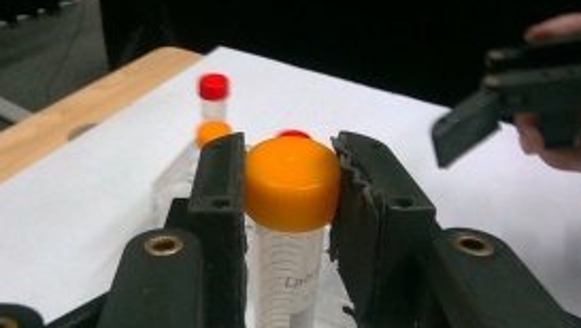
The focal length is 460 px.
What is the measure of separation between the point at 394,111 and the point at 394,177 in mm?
483

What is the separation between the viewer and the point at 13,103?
1.63 meters

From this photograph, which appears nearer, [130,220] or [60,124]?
[130,220]

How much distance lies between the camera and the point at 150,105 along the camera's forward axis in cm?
51.1

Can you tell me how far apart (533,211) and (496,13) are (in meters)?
0.56

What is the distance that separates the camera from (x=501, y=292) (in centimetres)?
6.2

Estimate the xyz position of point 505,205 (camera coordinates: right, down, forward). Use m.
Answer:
(0.191, 0.037, 0.433)

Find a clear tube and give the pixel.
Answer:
[286,271]

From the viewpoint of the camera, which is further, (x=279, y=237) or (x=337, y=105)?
(x=337, y=105)

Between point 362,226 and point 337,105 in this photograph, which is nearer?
point 362,226

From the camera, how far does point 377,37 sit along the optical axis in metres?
1.03

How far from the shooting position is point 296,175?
0.09 metres

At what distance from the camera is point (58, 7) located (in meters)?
2.37

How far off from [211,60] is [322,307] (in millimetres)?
406

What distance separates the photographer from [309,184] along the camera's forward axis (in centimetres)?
8.5

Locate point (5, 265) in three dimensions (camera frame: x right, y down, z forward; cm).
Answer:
(-20.5, 7.3, 31.4)

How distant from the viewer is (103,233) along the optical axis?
1.150 ft
